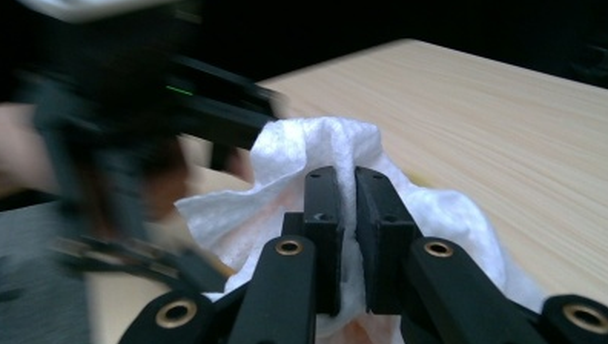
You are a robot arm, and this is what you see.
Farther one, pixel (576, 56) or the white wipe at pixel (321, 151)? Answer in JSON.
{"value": "pixel (576, 56)"}
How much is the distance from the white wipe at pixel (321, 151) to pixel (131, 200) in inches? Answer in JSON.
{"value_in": 3.0}
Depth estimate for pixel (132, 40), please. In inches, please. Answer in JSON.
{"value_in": 5.1}
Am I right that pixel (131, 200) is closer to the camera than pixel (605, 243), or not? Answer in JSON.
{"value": true}
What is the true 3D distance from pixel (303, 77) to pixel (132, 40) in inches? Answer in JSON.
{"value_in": 16.8}
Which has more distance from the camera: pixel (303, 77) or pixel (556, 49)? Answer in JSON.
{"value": "pixel (556, 49)"}
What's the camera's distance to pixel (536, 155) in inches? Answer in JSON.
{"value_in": 12.7}
